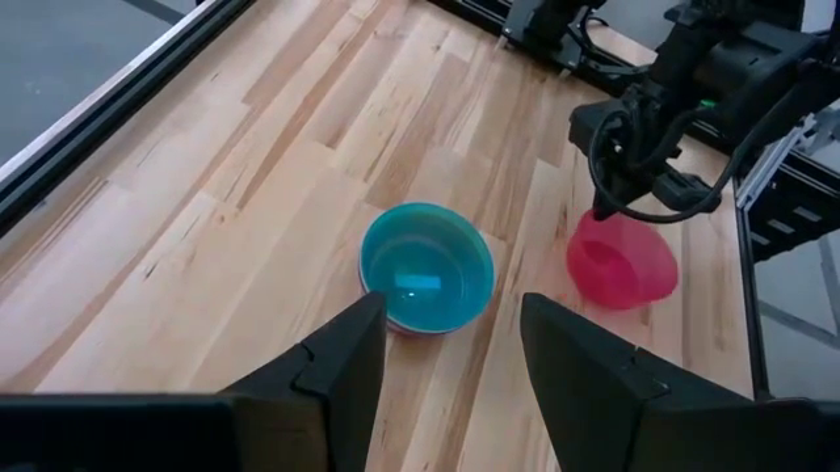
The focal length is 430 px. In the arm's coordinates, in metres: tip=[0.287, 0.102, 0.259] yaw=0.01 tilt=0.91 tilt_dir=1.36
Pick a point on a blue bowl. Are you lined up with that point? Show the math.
Blue bowl: at (425, 268)
Spot straight below the gripper: (341, 430)
Gap right in the image ~ 0.066 m
Gap up in the image ~ 0.146 m
Image right, in the arm's axes = (cos(yaw), sin(yaw)) = (cos(0.01), sin(0.01)) = (1.000, 0.010)
Image up, in the arm's axes = (-sin(yaw), cos(yaw)) = (-0.010, 1.000)
Move = gap right * image right + gap up * image up = 0.066 * (1.000, 0.010) + 0.146 * (-0.010, 1.000) = (0.065, 0.147) m
Goal = tip + move = (0.287, 0.102) + (0.065, 0.147) = (0.352, 0.249) m
Distance to move = sqrt(0.065**2 + 0.147**2) = 0.161 m
Lined up (within 0.02 m)? 0.161 >= 0.02, so no
